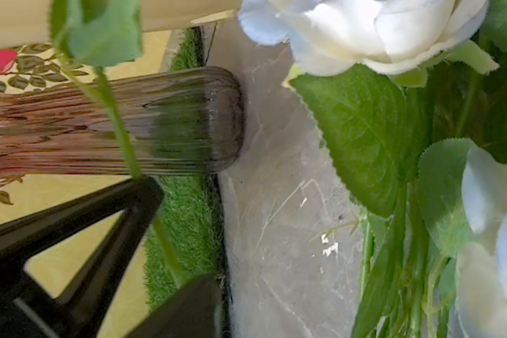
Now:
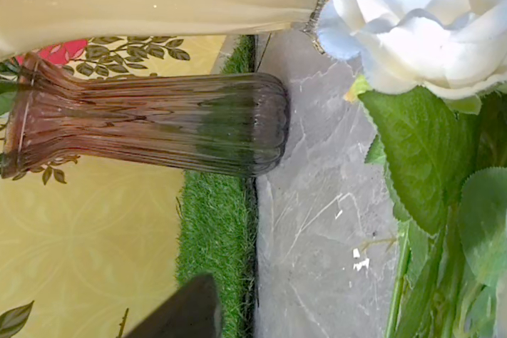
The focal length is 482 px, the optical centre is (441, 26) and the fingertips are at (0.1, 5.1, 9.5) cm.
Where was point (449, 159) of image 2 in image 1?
[401, 136]
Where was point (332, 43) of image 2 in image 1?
[256, 28]
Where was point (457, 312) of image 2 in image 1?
[425, 288]
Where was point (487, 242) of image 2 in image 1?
[448, 214]
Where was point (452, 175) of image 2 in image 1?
[406, 152]
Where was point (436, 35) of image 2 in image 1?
[368, 7]
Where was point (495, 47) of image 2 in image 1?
[435, 14]
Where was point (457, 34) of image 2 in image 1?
[390, 4]
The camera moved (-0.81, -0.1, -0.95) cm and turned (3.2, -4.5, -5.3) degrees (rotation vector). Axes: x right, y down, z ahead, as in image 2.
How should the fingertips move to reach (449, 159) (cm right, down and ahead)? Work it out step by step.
Match in image 1: (401, 136)
Lens distortion: small
Corrected for the turn = (401, 136) rotated by (-3.2, 4.5, 5.3) degrees = (427, 162)
Disparity in x = 427 - 449 = -22 px
Pixels from centre = 427 - 441 = -14 px
Depth = (focal length * move right - pixels from centre * move ahead) / disparity = (482 * (-0.81) - (-14) * (-0.95)) / (-22) = (-390.42 - 13.3) / (-22) = -403.72 / (-22) = 18.4 cm
Right of the camera ≈ 0.3 cm
Down from the camera ≈ 4.7 cm
Offset = (right, down, depth) - fingertips = (0.3, 4.7, 18.4) - (0.1, 5.1, 9.5) = (0.2, -0.4, 8.9) cm
If I closed now, would that point be between the fingertips? no
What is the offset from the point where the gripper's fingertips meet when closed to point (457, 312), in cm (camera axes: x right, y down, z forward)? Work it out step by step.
Match in image 1: (425, 288)
Lens distortion: small, but non-square pixels can throw off triangulation
Depth by eye ≈ 21.6 cm
Right of the camera ≈ 0.7 cm
Down from the camera ≈ 12.0 cm
Offset = (right, down, depth) - fingertips = (0.7, 12.0, 21.6) - (0.1, 5.1, 9.5) = (0.6, 6.9, 12.1) cm
If I closed now, would that point be between the fingertips? no
